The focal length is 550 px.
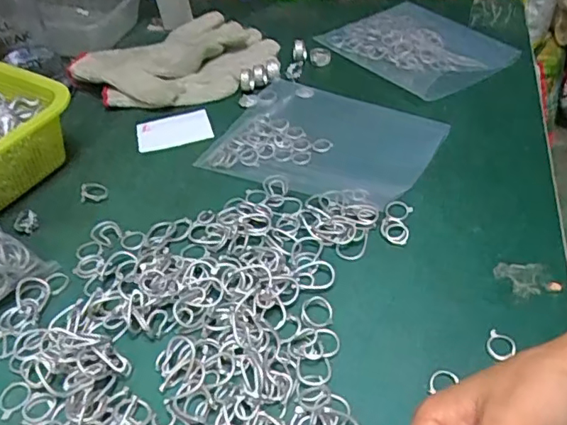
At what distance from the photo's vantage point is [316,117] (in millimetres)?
554

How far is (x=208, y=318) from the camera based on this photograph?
38.7cm

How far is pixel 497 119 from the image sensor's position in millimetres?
512

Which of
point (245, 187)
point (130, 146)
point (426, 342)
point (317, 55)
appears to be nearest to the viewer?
point (426, 342)

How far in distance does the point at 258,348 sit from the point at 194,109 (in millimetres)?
328

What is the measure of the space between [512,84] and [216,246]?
1.120 feet

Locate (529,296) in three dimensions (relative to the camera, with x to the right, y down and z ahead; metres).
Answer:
(0.173, 0.059, 0.374)

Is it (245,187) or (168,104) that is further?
(168,104)

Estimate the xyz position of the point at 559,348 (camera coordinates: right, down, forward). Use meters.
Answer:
(0.127, 0.063, 0.243)

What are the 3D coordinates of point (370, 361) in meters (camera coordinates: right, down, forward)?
(0.057, 0.098, 0.357)

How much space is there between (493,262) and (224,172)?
10.01 inches

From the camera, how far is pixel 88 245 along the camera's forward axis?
0.471 metres

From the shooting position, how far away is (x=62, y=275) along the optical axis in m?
0.451

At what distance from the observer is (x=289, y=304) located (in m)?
0.392

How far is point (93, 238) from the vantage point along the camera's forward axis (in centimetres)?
47.6

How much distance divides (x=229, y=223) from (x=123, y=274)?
0.297ft

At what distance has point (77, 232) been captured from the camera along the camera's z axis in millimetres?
489

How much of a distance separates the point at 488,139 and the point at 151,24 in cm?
50.0

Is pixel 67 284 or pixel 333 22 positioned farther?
pixel 333 22

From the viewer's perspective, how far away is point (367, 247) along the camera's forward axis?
425mm

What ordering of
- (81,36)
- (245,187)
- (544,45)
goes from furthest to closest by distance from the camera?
(544,45), (81,36), (245,187)

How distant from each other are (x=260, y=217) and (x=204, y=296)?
8.6 cm
